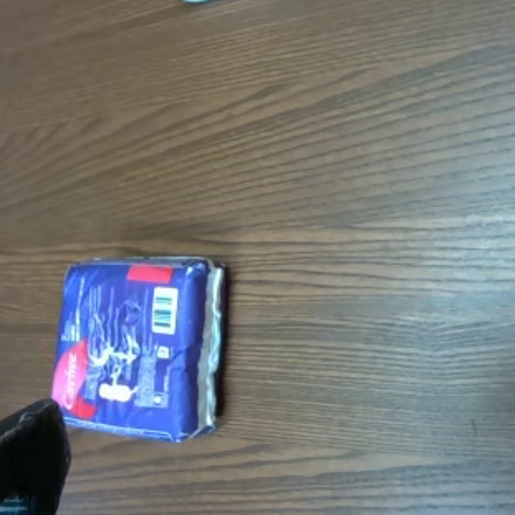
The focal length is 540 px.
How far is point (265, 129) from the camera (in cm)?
44.3
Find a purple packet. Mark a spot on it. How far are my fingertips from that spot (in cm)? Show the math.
Where the fingertips would meet: at (316, 432), depth ≈ 9.5 cm
Purple packet: at (136, 353), depth ≈ 39.9 cm
Forward = object depth - fingertip depth = 39.9 - 9.5 = 30.4 cm
Right of the fingertips ≈ -13.5 cm
Down from the fingertips ≈ 5.4 cm
Straight-line distance = sqrt(forward^2 + right^2 + down^2) = sqrt(30.4^2 + (-13.5)^2 + 5.4^2) = 33.7 cm
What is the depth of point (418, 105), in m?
0.399
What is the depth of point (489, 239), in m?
0.370
